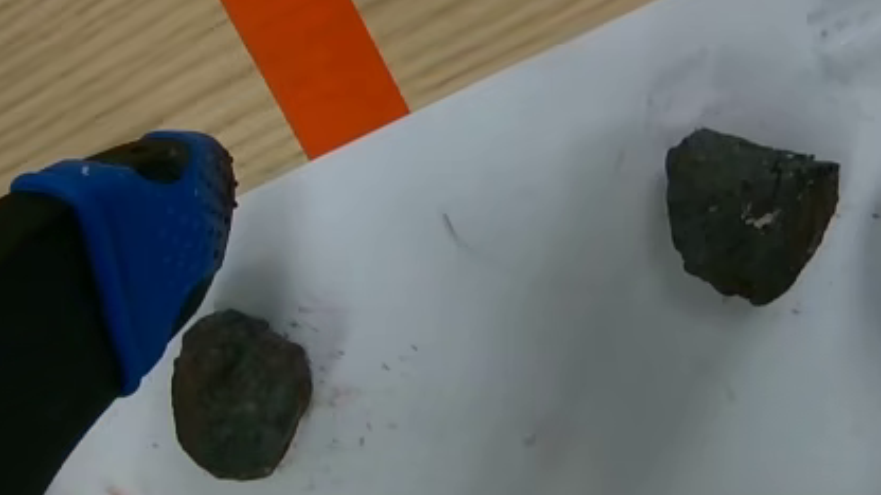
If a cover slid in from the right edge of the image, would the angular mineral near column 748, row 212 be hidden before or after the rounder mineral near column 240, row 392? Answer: Before.
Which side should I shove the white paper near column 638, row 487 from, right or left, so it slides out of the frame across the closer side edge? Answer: Left.
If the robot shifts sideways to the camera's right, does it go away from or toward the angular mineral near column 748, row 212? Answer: Toward.
